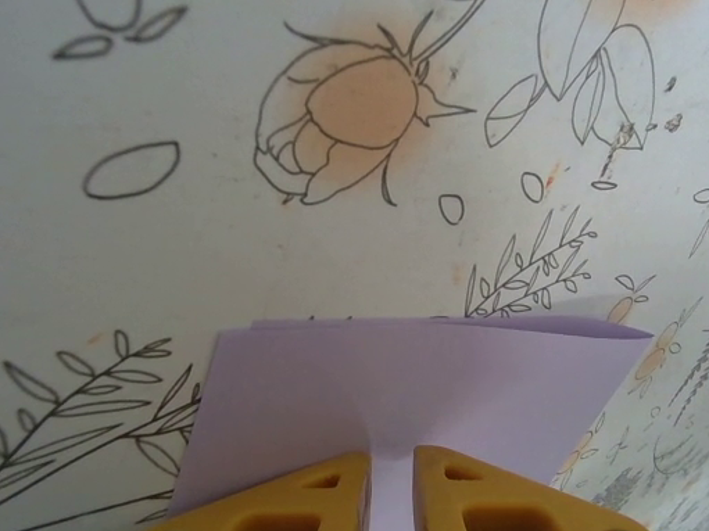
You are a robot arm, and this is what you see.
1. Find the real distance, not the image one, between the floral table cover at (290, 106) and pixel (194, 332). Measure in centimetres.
2.6 centimetres or so.
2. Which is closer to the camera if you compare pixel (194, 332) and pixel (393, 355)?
Pixel (194, 332), I think.
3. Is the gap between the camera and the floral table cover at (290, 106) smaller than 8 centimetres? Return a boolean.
true
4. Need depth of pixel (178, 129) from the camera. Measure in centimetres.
Close to 4.8 centimetres.
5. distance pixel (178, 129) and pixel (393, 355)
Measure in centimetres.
approx 4.6 centimetres
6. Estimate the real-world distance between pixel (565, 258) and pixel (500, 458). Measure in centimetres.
Roughly 5.1 centimetres in a straight line.
